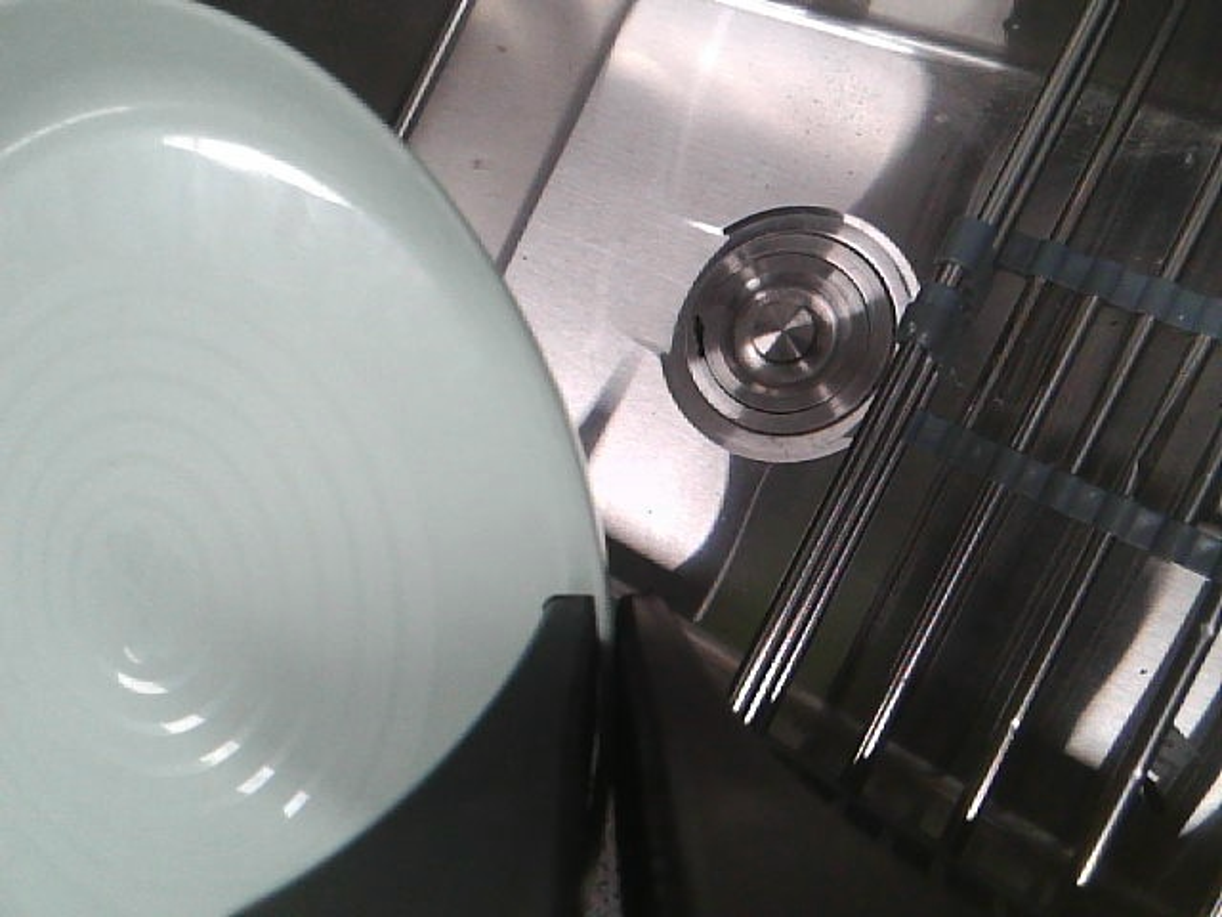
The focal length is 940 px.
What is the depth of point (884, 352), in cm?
49.3
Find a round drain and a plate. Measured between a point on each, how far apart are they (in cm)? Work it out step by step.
Round drain: pixel (783, 344), depth: about 50.6 cm
Plate: pixel (294, 501), depth: about 14.2 cm
Offset in the image plane: about 15.1 cm
Depth offset = 50.6 - 14.2 = 36.4 cm
Distance = sqrt(offset in the image plane^2 + depth offset^2) = sqrt(15.1^2 + 36.4^2) = 39.4 cm
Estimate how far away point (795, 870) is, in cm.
6.3
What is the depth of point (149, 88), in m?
0.145
